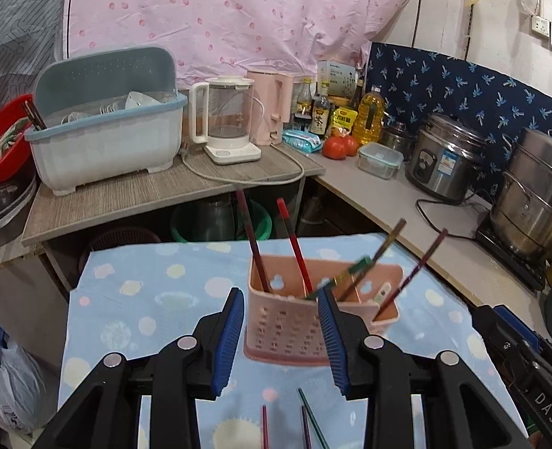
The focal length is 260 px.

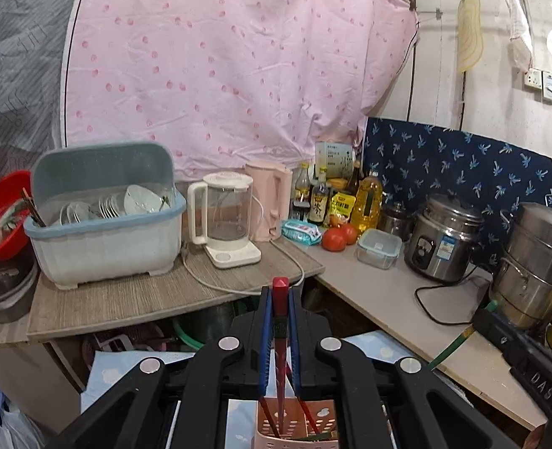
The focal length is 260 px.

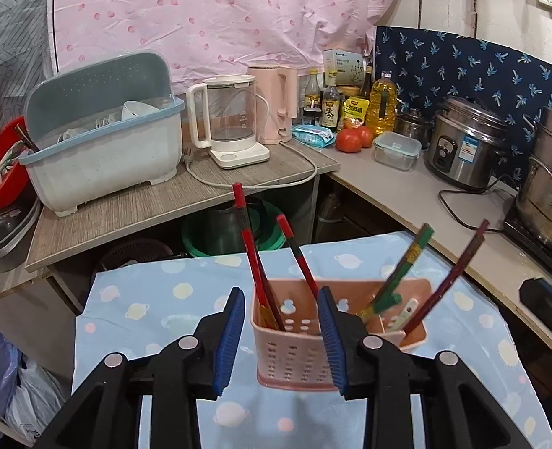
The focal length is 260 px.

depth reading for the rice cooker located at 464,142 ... 572 mm
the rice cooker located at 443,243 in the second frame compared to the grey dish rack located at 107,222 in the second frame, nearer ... the grey dish rack
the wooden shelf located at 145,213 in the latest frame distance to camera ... 476 mm
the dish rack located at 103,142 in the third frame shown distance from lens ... 415 mm
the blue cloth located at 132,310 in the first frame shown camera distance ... 347 mm
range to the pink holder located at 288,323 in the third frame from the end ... 266 mm
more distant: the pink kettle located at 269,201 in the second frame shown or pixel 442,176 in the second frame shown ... pixel 442,176 in the second frame shown
